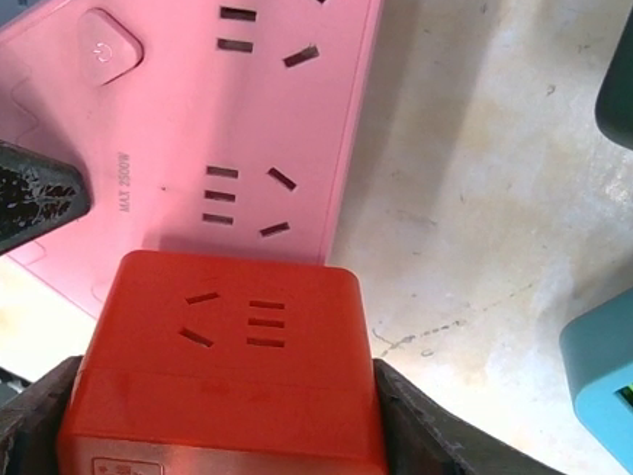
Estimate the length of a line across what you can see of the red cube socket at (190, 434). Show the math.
Actual span ≈ 5.6 cm
Endpoints: (63, 423), (384, 451)
Span in pixels = √((384 − 63)² + (451 − 423)²) = 322 px
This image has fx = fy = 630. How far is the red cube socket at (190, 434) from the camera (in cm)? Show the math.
Distance = focal length × actual span / span in pixels = 630 × 5.6 / 322 = 11.0 cm
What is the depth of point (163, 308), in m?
0.134
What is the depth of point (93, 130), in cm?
14.8
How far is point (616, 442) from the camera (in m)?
0.166
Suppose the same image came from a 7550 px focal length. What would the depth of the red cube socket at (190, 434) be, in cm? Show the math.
Distance = focal length × actual span / span in pixels = 7550 × 5.6 / 322 = 131.3 cm
